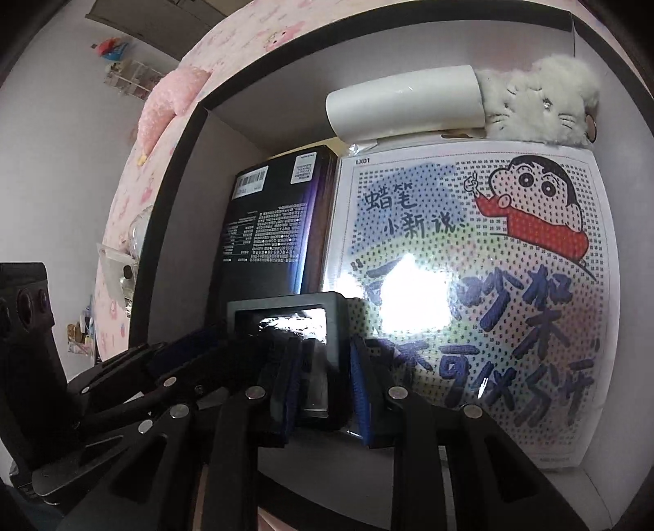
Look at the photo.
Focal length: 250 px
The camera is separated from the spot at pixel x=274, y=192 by 175 millimetres.
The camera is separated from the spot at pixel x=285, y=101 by 163 millimetres.
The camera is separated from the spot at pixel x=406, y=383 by 112 millimetres.
